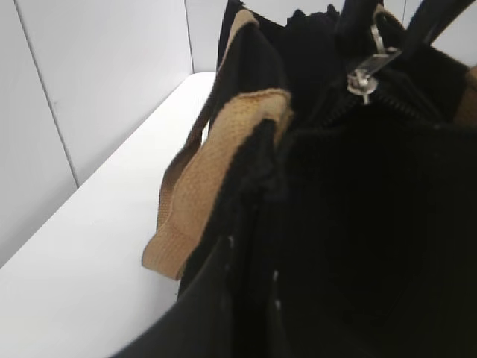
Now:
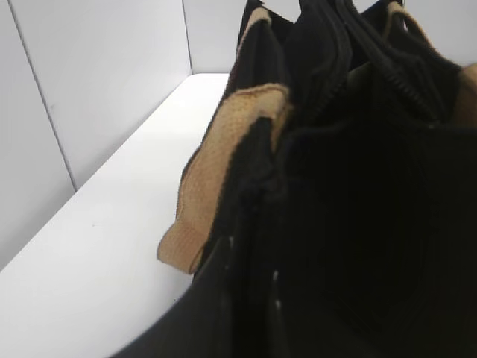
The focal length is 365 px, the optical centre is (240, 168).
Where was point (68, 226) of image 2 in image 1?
[71, 222]
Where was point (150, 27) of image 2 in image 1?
[152, 26]
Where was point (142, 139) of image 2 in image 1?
[144, 137]
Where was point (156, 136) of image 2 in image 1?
[157, 133]
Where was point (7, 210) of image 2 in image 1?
[9, 205]
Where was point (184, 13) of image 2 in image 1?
[185, 12]
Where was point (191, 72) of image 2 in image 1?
[193, 71]
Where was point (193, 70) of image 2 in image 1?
[194, 69]
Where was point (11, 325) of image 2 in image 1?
[14, 319]
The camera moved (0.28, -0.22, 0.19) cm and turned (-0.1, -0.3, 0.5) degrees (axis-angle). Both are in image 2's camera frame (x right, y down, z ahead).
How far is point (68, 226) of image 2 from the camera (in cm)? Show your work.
Match in image 1: (71, 222)
Lens distortion: small
Without the rotation = (71, 222) rotated by (0.1, 0.3, -0.5) degrees = (74, 223)
Shift in x = 74 - 68 = 6 px, too small to triangulate
Depth by eye: about 26.9 cm
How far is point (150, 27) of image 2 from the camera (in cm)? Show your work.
Match in image 1: (152, 26)
Lens distortion: small
Without the rotation = (152, 26) rotated by (0.1, 0.3, -0.5) degrees = (153, 26)
Shift in x = 153 - 150 = 3 px, too small to triangulate
Depth by eye: about 42.1 cm
